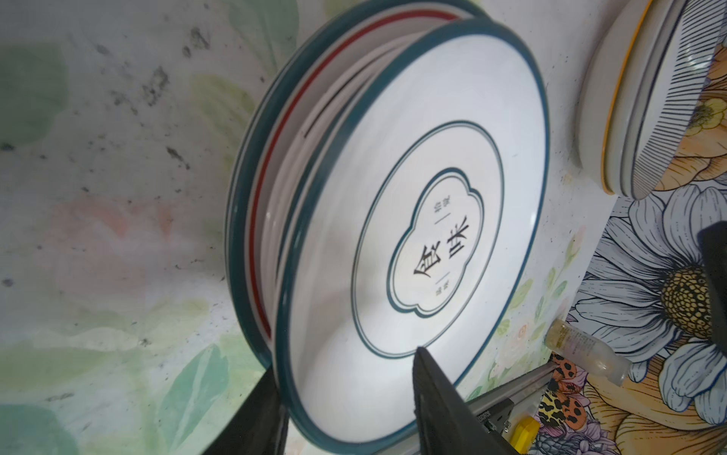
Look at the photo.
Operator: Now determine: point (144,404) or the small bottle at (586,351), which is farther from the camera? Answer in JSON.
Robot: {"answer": "small bottle at (586,351)"}
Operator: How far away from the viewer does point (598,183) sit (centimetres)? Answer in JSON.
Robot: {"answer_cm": 27.1}
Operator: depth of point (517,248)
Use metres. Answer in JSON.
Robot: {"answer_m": 0.179}
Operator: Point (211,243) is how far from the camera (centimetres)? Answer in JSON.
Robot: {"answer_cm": 11.1}
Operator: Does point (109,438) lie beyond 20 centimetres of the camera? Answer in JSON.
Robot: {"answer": false}
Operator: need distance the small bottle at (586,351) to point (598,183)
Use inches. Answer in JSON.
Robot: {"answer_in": 10.9}
